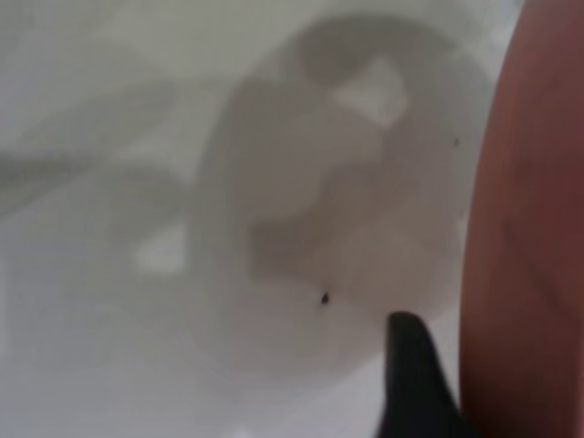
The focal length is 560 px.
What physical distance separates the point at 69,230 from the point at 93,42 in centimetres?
7.3

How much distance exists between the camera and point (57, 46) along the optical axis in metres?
0.21

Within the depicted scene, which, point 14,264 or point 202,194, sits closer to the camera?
point 14,264

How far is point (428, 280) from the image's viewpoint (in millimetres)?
276

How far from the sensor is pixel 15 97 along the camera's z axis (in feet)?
0.67

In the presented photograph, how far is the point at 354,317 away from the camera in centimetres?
25.7

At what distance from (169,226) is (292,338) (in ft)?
0.24

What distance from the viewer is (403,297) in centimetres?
26.9

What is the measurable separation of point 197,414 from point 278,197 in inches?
3.77

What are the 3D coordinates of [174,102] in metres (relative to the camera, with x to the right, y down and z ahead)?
(-0.050, -0.050, 0.228)

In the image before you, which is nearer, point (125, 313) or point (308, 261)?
point (125, 313)

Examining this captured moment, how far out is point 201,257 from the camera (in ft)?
0.75

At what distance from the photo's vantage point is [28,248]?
202 millimetres

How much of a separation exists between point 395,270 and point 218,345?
0.304 ft

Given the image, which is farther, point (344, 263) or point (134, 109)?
point (344, 263)

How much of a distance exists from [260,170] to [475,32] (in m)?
0.15

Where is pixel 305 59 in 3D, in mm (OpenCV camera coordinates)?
(3, -76, 255)

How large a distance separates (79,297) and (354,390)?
126mm

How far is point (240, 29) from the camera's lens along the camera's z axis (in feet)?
0.80

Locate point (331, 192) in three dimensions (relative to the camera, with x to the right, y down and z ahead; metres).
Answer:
(0.015, -0.016, 0.257)

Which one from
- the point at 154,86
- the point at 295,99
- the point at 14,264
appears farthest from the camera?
the point at 295,99

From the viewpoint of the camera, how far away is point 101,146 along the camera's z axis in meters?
0.21

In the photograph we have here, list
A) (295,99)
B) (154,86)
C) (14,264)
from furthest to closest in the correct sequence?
(295,99)
(154,86)
(14,264)
